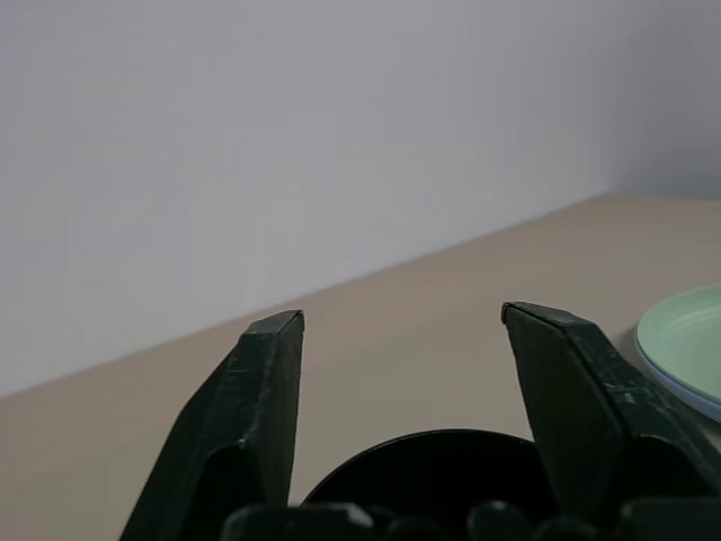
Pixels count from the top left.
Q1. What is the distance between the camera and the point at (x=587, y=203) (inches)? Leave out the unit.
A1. 32

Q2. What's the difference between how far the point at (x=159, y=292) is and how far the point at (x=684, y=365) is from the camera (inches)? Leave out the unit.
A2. 9

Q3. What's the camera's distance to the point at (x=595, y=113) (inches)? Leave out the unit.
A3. 33

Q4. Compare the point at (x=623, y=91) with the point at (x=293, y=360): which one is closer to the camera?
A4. point at (x=293, y=360)

